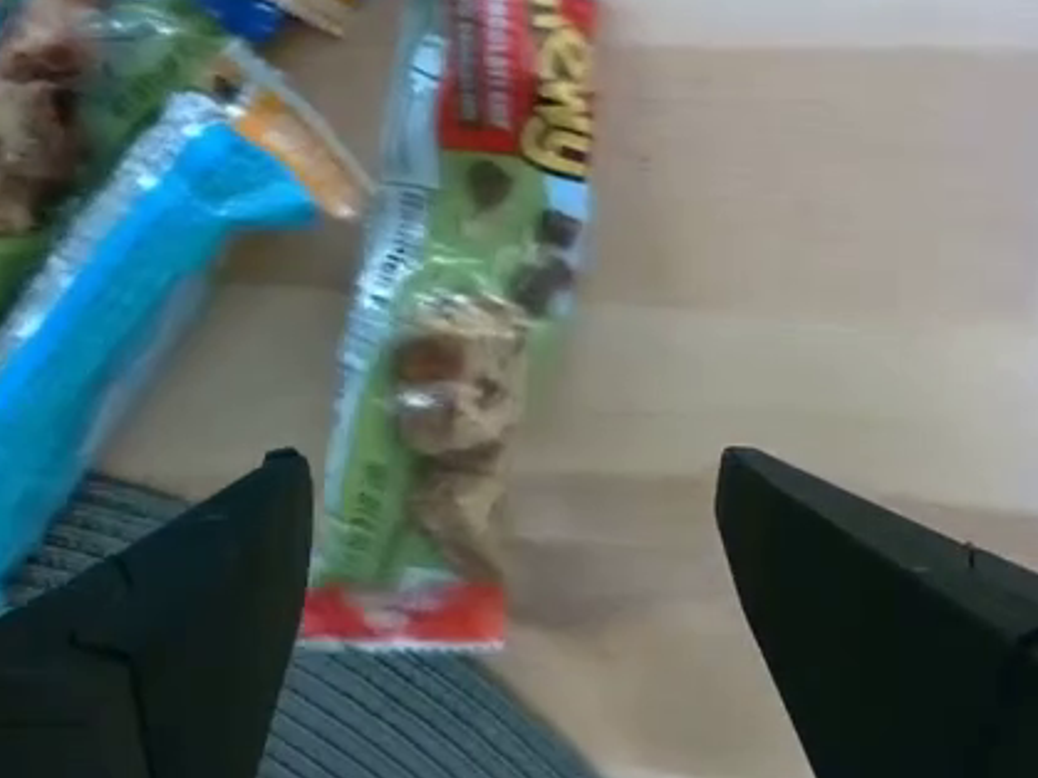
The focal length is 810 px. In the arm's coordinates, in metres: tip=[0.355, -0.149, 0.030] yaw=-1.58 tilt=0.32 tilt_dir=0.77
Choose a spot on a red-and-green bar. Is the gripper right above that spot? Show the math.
Red-and-green bar: at (452, 372)
Going straight down, the gripper lands at: (565, 428)
Offset right in the image ~ -0.017 m
Offset up in the image ~ 0.012 m
Image right, in the arm's axes = (cos(yaw), sin(yaw)) = (cos(-1.58), sin(-1.58)) = (-0.009, -1.000)
Image up, in the arm's axes = (-sin(yaw), cos(yaw)) = (1.000, -0.009)
Move = offset right * image right + offset up * image up = -0.017 * (-0.009, -1.000) + 0.012 * (1.000, -0.009) = (0.012, 0.017) m
Goal = tip + move = (0.355, -0.149) + (0.012, 0.017) = (0.367, -0.132) m
Distance to move = sqrt(0.012**2 + 0.017**2) = 0.021 m
Lined up (within 0.02 m)? 0.021 >= 0.02, so no
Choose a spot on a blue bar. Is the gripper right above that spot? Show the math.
Blue bar: at (95, 345)
Going straight down, the gripper lands at: (565, 428)
Offset right in the image ~ -0.075 m
Offset up in the image ~ 0.015 m
Image right, in the arm's axes = (cos(yaw), sin(yaw)) = (cos(-1.58), sin(-1.58)) = (-0.009, -1.000)
Image up, in the arm's axes = (-sin(yaw), cos(yaw)) = (1.000, -0.009)
Move = offset right * image right + offset up * image up = -0.075 * (-0.009, -1.000) + 0.015 * (1.000, -0.009) = (0.016, 0.075) m
Goal = tip + move = (0.355, -0.149) + (0.016, 0.075) = (0.371, -0.074) m
Distance to move = sqrt(0.016**2 + 0.075**2) = 0.077 m
Lined up (within 0.02 m)? 0.077 >= 0.02, so no
